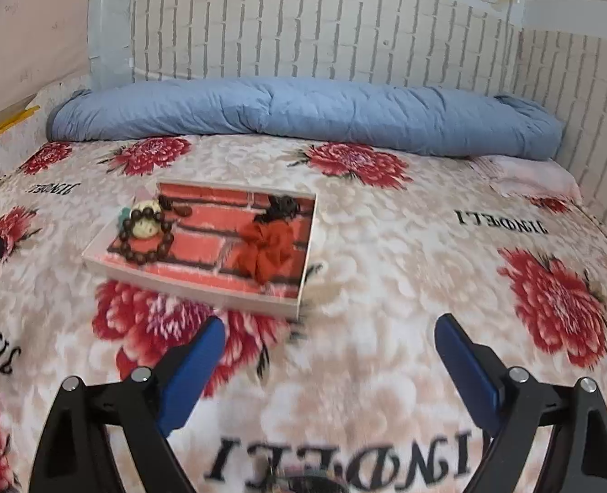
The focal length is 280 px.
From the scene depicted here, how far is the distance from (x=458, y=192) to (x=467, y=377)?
632mm

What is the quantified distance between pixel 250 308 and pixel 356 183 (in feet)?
1.21

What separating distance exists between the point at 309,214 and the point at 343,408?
0.32 m

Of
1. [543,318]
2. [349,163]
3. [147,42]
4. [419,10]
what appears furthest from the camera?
[147,42]

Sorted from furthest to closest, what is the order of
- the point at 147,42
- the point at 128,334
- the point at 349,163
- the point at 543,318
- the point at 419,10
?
the point at 147,42
the point at 419,10
the point at 349,163
the point at 543,318
the point at 128,334

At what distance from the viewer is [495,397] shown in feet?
0.19

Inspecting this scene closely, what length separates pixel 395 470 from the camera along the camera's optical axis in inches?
7.13

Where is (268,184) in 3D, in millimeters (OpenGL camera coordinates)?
(-71, 122, -550)

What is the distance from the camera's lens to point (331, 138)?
0.76 m

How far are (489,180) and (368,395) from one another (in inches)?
27.81

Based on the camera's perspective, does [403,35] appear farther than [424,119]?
Yes

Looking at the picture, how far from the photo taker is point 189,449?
192mm

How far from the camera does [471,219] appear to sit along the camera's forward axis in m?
0.50

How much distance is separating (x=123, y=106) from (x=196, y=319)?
0.88m

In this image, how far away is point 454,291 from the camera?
1.156 feet

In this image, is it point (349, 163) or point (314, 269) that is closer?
point (314, 269)

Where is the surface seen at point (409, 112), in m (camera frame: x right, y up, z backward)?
(0.309, 0.398, -0.724)

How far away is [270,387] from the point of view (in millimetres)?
256

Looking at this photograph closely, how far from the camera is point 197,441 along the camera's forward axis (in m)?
0.20

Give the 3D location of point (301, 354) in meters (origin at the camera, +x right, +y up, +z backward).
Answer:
(-0.003, -0.116, -0.288)

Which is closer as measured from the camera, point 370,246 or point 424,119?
point 370,246

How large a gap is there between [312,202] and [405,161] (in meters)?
0.38

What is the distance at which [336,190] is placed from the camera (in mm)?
540
